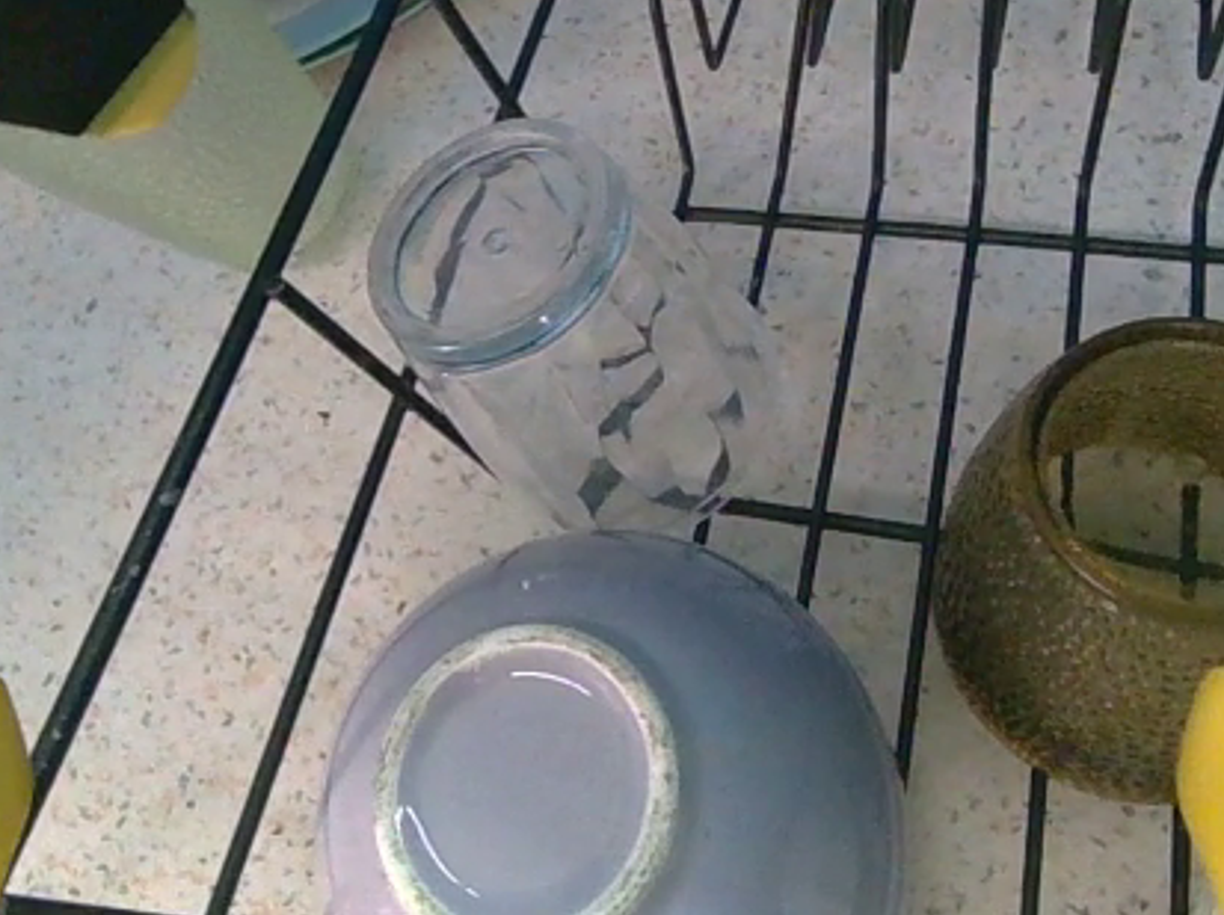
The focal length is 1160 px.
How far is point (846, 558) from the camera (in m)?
0.28
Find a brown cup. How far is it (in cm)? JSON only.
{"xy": [1083, 641], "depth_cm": 17.8}
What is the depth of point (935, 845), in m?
0.24
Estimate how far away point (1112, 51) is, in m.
0.32
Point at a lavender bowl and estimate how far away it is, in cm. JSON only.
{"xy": [614, 783], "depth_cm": 18.0}
